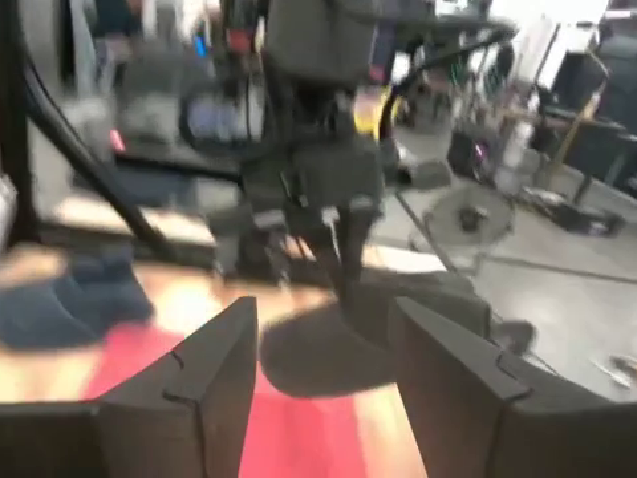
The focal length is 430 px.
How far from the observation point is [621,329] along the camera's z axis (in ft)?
8.60

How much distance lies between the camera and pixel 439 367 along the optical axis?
0.265 feet

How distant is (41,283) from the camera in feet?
1.70

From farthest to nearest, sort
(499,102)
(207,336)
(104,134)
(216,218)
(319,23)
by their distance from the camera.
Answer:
(499,102)
(104,134)
(216,218)
(319,23)
(207,336)

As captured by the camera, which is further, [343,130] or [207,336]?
[343,130]

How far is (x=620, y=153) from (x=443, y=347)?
16.157 ft

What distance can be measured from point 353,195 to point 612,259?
13.455 ft

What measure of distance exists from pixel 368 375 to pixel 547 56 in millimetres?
4966

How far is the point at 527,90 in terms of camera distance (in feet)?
14.72

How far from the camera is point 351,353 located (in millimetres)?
313

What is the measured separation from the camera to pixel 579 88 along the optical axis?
4068mm

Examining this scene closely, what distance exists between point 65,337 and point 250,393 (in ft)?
1.59

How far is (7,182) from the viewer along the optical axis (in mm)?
586

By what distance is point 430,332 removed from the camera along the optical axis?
0.280ft

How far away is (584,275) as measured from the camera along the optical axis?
322.4 centimetres

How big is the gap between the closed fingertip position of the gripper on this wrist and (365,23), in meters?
0.18

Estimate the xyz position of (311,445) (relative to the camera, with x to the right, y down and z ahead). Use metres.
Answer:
(-0.008, 0.218, 0.452)

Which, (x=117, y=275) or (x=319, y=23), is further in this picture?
(x=117, y=275)

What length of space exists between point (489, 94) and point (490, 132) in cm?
55.9

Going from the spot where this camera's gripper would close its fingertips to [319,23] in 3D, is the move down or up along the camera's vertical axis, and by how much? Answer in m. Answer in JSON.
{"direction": "up", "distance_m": 0.130}

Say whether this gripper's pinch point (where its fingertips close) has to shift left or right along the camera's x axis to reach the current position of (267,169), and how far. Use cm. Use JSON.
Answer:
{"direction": "left", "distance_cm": 3.8}

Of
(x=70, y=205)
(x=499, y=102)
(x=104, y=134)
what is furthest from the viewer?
(x=499, y=102)

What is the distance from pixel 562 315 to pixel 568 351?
0.38 m

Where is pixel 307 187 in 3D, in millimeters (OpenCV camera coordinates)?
(-8, -32, 273)

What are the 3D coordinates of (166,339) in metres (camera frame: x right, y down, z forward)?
(-0.164, 0.108, 0.451)

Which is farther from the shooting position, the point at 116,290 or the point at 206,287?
the point at 206,287

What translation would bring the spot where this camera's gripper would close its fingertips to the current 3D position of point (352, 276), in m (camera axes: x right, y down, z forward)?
(0.022, 0.010, 0.218)
